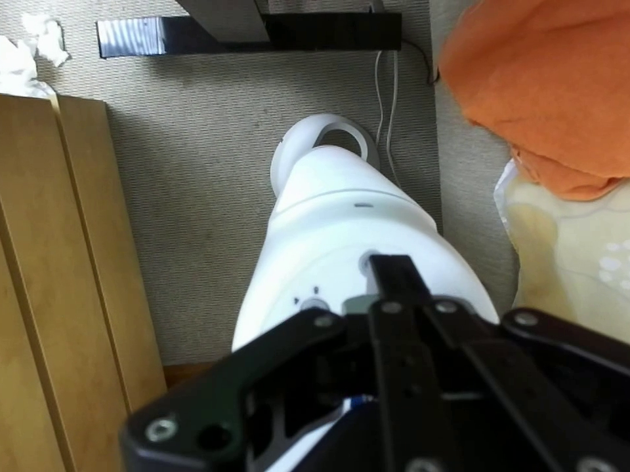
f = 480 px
Query: What's the range from the camera to point [43, 296], in millimetres? Digits only.
Result: 730
Query: What's the camera depth reading for point [352, 128], in millimetres? Digits only.
Result: 1083
Query: Does point [565, 247] appear deeper in the image than point [430, 132]? Return a boolean.
Result: False
Query: Give the depth of point [26, 319] relative to the camera. Report lengths in millimetres. Digits only.
Result: 682
Query: How far does the camera sit from point [69, 164], in millimetres? Digits only.
Result: 857
Query: Range to point [458, 38], in millimetres? Digits only.
Result: 641
Query: How far from point [352, 128] is point [43, 296], in millimetres? Digits only.
Result: 699
